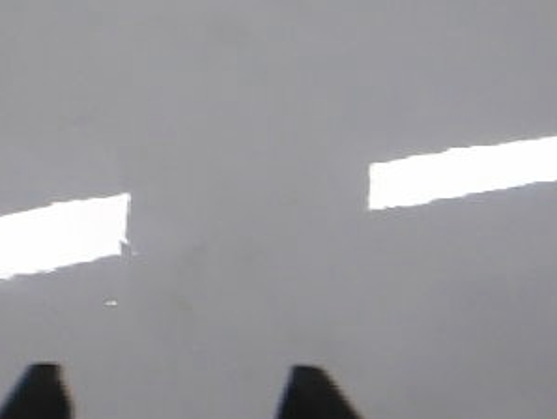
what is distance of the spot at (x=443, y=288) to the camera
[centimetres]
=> Approximately 45.3 centimetres.
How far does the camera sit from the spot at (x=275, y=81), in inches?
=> The depth is 17.9 inches.
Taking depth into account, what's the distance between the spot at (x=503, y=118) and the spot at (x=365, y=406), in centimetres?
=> About 22.5 centimetres, straight-line.
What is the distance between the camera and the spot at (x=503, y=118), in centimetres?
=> Roughly 54.8 centimetres from the viewpoint.
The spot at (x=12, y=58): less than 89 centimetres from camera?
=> Yes.
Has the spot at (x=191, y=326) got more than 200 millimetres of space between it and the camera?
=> Yes.
